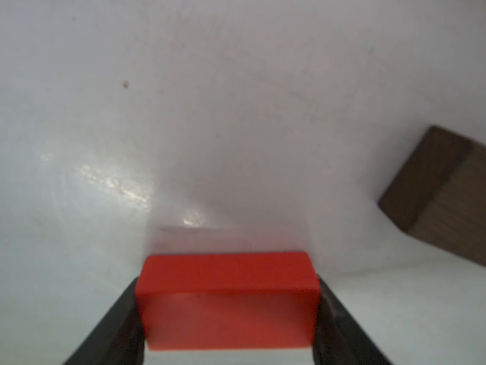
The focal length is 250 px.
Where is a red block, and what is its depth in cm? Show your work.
Location: (239, 300)
Edge pixels: (137, 303), (319, 299)
Apparent span = sqrt((319 - 137)^2 + (303 - 299)^2) = 182 px
Actual span ≈ 6.0 cm
Depth = focal length * actual span / apparent span = 250 * 6.0 / 182 = 8.2 cm
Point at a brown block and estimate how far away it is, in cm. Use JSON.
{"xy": [463, 198], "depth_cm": 6.8}
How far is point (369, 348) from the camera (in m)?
0.062
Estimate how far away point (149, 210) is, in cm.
8.7
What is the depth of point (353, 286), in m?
0.098
